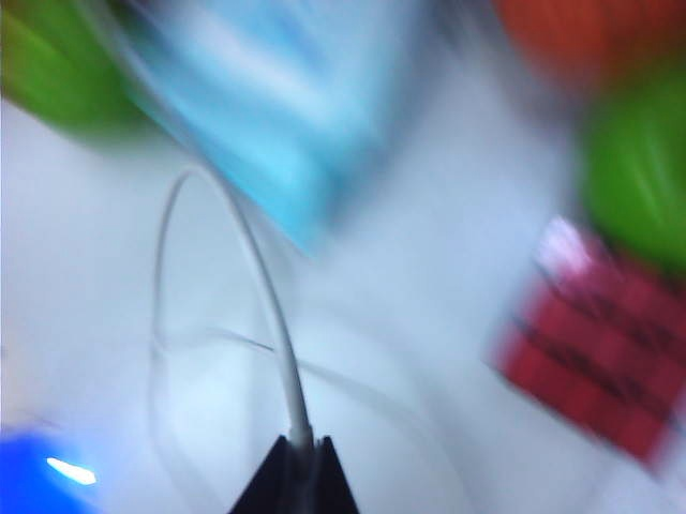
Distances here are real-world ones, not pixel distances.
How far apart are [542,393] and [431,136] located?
14.1cm

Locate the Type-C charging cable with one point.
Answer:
(257, 278)

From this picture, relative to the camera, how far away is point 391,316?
259 mm

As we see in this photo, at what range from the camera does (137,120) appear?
277 mm

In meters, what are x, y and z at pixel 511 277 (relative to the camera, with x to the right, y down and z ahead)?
(0.080, 0.011, 0.239)

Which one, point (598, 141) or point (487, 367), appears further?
point (487, 367)

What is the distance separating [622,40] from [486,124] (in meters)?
0.089

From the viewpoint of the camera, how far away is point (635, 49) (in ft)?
0.539

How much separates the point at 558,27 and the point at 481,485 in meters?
0.201

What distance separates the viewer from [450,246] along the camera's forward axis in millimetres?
251

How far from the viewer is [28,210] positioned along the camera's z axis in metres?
0.358

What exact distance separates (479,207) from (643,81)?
9.0 cm

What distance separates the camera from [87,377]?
12.89 inches

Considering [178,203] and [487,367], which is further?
[178,203]

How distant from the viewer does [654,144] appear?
16.3 cm

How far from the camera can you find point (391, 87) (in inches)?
8.79

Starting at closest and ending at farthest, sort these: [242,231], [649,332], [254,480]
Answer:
[254,480], [649,332], [242,231]

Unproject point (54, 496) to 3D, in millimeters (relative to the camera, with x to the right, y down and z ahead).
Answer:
(-188, 154, 310)
